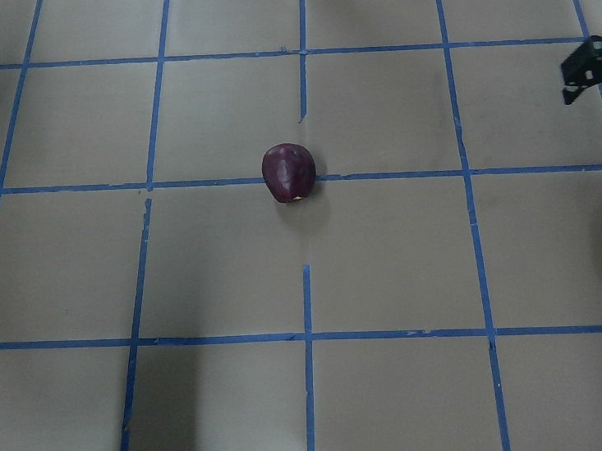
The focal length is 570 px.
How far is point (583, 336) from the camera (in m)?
0.768
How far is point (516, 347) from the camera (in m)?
0.766
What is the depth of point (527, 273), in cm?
80.6
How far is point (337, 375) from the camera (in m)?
0.765
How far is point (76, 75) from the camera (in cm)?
99.1
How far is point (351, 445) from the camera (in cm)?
72.2
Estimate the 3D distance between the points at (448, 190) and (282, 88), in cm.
31.5
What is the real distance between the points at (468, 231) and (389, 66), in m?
0.307
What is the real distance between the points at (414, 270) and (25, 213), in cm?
59.4
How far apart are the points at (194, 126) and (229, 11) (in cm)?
24.0
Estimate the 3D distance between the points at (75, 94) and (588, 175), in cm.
83.3
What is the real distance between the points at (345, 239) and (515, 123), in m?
0.333
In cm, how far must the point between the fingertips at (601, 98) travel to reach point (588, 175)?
19.4
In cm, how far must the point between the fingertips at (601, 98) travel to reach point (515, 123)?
20.3
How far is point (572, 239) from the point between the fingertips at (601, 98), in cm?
22.1
